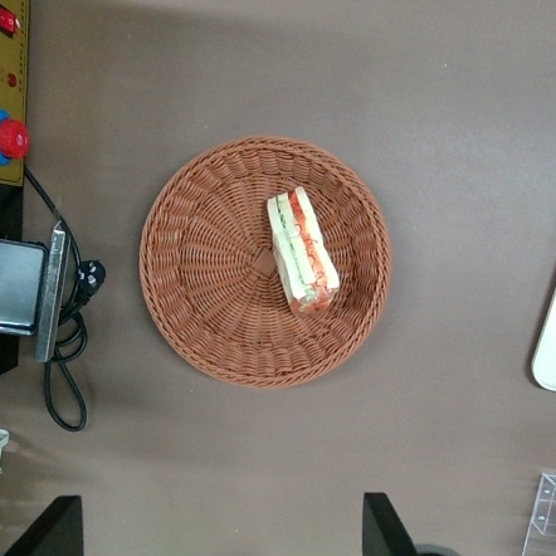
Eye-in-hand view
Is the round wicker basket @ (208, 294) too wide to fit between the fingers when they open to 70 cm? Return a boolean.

False

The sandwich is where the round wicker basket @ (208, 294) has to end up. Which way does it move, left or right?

Right.

